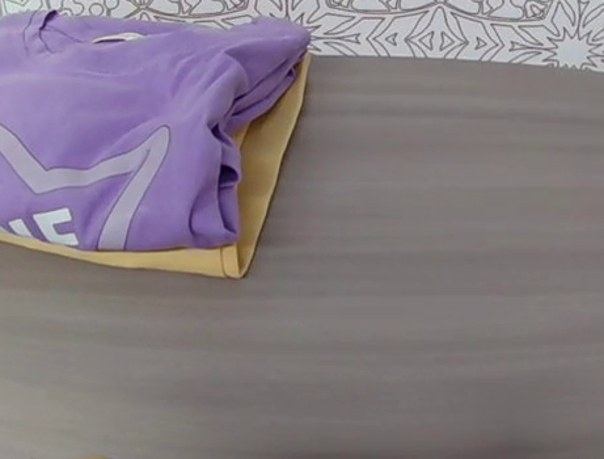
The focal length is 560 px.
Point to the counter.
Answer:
(488, 255)

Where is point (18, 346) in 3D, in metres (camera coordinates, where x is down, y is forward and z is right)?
(0.054, 0.230, -0.136)

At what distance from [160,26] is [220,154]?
0.562 ft

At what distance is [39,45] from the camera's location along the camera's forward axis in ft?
1.038

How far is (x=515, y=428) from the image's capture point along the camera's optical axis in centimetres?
19.0

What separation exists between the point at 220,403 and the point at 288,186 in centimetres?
13.2

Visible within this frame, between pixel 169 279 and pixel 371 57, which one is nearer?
pixel 169 279

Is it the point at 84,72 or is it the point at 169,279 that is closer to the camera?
the point at 169,279

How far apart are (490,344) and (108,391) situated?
0.162 m

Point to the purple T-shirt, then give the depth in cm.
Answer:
(79, 130), 25.4 cm

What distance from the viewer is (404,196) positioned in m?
0.291

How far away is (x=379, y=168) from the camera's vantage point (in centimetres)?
31.0

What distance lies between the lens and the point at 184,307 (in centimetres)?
24.4

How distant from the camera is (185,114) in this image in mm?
256

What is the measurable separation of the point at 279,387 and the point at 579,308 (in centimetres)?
13.8

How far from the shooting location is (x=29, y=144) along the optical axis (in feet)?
0.817

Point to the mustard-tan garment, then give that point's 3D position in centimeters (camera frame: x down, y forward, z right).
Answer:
(264, 169), at (-3.3, 30.4, -2.1)

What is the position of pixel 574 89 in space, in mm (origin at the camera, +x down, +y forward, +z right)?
(-106, 370, 202)

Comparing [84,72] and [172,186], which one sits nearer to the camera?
[172,186]

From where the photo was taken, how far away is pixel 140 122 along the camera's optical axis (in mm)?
260
